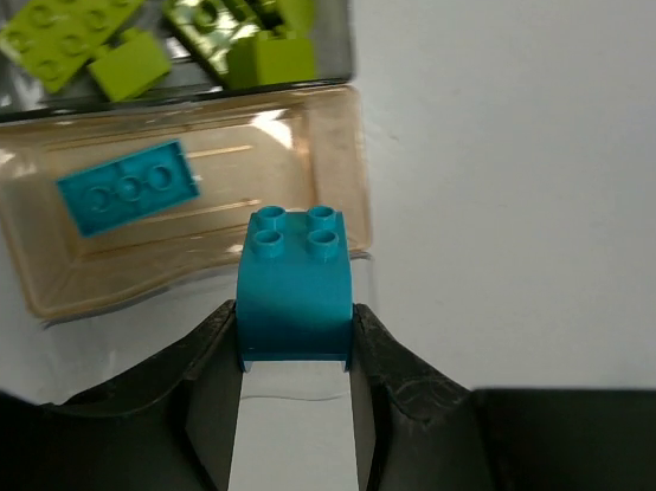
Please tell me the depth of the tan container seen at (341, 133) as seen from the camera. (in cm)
23.5 centimeters, roughly.

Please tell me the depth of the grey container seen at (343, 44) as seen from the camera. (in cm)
21.5 centimeters, roughly.

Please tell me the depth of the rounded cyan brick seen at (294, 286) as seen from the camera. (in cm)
12.8 centimeters, roughly.

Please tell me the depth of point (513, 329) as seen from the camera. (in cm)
37.5 centimeters, roughly.

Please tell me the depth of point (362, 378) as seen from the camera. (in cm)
10.0 centimeters, roughly.

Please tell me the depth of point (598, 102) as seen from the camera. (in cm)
35.2 centimeters, roughly.

